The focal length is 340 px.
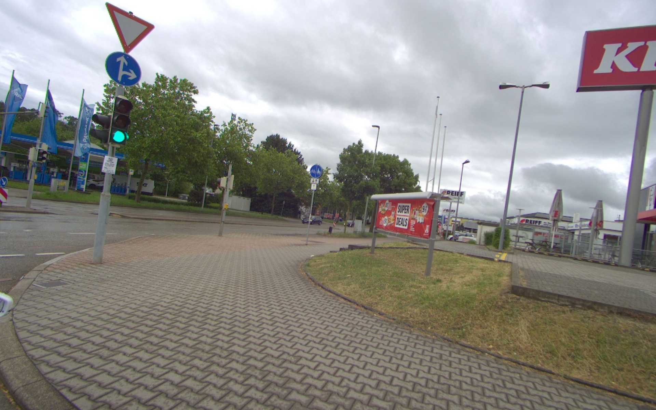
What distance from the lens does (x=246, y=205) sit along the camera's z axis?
6844 centimetres

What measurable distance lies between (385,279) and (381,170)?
27534mm

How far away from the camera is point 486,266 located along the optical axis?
823 centimetres

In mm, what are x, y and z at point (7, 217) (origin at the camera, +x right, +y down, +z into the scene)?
(-12102, 105, 12658)

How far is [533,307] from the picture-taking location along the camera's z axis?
473 centimetres

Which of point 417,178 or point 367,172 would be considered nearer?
point 367,172

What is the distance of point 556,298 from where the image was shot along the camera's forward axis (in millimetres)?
4795

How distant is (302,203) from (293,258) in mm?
64499

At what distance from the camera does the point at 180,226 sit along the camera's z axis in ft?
60.6

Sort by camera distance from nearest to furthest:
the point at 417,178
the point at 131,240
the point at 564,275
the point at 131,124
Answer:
the point at 131,124 → the point at 564,275 → the point at 131,240 → the point at 417,178

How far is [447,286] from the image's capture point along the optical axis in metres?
6.14

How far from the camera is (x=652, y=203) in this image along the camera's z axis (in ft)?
76.4

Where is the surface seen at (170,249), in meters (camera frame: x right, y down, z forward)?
(-4.28, 0.91, 9.10)

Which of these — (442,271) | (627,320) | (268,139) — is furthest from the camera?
(268,139)

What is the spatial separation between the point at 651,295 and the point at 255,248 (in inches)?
408

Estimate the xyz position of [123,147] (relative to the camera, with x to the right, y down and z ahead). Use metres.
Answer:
(-3.77, -1.17, 6.16)

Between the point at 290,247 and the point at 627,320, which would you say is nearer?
the point at 627,320

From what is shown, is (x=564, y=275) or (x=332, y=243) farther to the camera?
(x=332, y=243)

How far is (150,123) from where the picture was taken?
94.7ft

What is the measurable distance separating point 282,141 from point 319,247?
5917 cm

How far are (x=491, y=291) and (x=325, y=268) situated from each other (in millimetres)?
3864

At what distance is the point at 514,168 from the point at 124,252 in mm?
15539

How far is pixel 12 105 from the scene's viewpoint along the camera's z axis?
3135 cm
